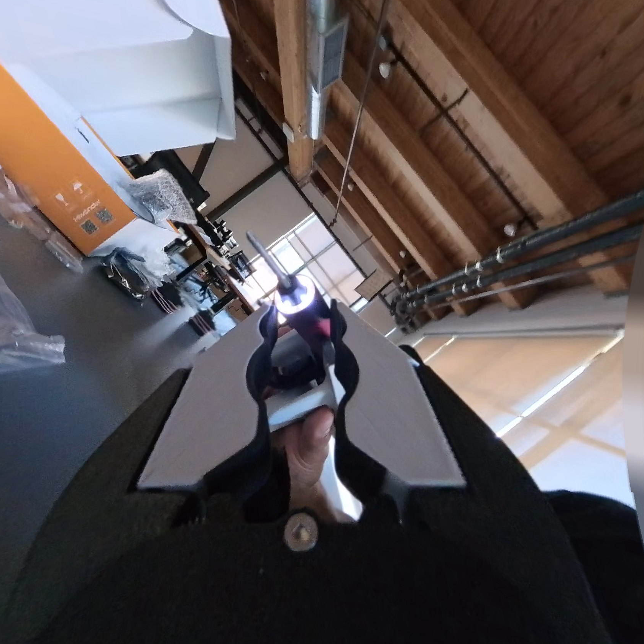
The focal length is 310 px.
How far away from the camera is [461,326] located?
4736 millimetres

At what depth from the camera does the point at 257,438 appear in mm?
70

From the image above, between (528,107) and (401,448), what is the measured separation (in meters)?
3.398

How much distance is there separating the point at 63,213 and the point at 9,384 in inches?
11.54

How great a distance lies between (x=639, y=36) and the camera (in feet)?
6.236

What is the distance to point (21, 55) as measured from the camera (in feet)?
1.113

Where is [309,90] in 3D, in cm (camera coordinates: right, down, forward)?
(-16.7, -276.4, 382.2)

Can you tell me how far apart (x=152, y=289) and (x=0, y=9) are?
35.8cm

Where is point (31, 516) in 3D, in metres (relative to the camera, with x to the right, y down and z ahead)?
(-0.149, 0.100, 0.146)

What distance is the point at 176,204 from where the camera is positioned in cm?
66.3

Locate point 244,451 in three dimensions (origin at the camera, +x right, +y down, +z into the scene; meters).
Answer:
(-0.017, 0.029, 0.067)

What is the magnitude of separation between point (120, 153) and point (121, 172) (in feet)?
0.165

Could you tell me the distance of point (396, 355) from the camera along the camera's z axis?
9.9cm

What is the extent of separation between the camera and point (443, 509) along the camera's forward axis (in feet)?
0.193

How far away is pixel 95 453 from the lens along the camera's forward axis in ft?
0.212

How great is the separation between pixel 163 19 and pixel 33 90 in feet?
0.973

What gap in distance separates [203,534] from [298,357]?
125mm

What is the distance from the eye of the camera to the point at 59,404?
8.11 inches
